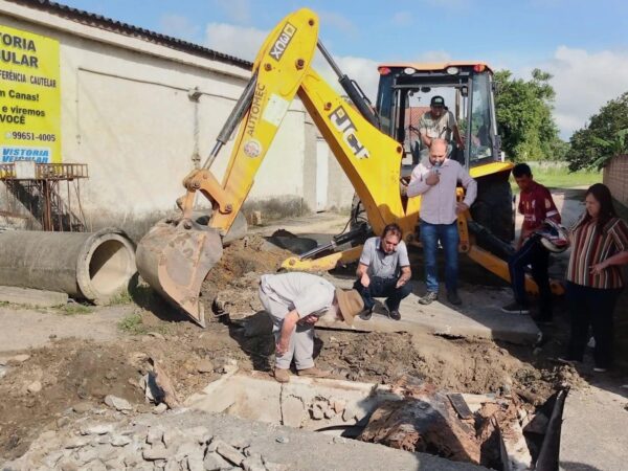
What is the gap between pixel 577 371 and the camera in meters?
5.04

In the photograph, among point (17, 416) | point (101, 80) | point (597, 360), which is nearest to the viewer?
point (17, 416)

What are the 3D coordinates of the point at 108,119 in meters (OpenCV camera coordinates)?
(-3.58, -2.01, 10.45)

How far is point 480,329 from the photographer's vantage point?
219 inches

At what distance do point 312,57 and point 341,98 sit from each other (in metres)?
0.58

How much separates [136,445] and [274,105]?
12.3 ft

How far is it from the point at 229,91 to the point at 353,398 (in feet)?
33.8

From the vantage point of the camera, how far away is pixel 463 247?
22.0ft

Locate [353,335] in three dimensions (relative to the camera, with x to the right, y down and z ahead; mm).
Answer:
(374, 951, 5715)

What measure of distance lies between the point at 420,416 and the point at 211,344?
2.26 metres

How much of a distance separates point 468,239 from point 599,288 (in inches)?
78.1

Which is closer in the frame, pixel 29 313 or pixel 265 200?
pixel 29 313

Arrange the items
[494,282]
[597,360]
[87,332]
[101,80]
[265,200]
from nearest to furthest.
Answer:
[597,360] < [87,332] < [494,282] < [101,80] < [265,200]

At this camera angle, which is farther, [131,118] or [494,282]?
[131,118]

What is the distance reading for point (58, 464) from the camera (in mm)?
3584

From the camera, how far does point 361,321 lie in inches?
224

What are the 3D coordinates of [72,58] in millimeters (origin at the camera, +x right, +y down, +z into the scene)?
(-3892, -2862, 9688)

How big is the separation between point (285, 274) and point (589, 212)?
2.56m

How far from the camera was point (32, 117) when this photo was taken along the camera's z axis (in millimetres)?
8984

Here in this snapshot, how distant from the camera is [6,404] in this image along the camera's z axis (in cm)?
434

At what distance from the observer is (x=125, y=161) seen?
10906mm

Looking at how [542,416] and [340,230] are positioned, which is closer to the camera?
[542,416]

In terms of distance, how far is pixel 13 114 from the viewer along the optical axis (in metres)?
8.66
